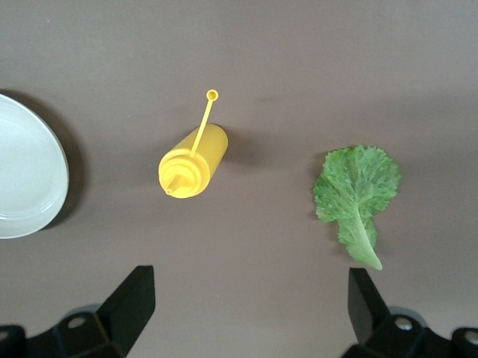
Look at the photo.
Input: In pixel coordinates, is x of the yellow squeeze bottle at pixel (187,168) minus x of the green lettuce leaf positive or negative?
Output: negative
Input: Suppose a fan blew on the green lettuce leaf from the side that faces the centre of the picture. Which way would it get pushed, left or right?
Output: right
